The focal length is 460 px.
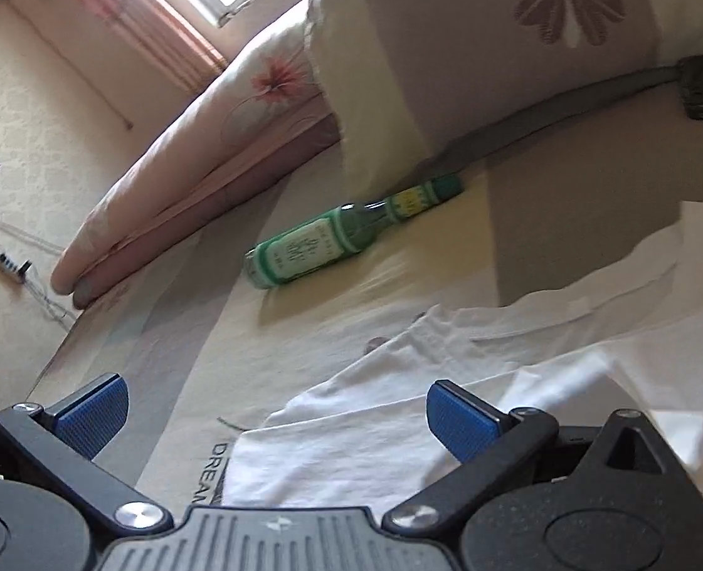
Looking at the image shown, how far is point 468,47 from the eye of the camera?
342 millimetres

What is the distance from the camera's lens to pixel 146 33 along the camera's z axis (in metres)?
2.087

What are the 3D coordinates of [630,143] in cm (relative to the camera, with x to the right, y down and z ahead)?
(21.3, -10.2, 29.4)

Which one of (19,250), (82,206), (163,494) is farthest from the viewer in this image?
(82,206)

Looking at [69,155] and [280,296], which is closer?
[280,296]

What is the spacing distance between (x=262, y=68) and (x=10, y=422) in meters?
0.660

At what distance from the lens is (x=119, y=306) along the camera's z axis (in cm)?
93.9

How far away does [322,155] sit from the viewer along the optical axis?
0.734 meters

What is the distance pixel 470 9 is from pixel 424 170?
0.163m

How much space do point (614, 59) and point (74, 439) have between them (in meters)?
0.408

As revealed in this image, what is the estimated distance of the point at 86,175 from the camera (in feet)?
6.628

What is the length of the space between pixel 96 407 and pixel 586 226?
287mm

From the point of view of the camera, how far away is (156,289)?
823mm

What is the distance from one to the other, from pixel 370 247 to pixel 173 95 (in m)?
2.404

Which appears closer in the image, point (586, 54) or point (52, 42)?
point (586, 54)

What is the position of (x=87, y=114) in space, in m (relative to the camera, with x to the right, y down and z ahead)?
(-1.399, -0.934, 2.111)

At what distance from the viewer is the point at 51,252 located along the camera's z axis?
1746 millimetres

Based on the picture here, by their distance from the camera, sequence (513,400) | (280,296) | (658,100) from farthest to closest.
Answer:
(280,296)
(658,100)
(513,400)

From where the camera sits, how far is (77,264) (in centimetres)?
110.7

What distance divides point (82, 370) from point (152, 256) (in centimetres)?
32.2

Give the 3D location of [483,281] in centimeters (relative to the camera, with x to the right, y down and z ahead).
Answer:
(9.0, -0.3, 31.2)

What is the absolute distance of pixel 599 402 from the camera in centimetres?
19.3
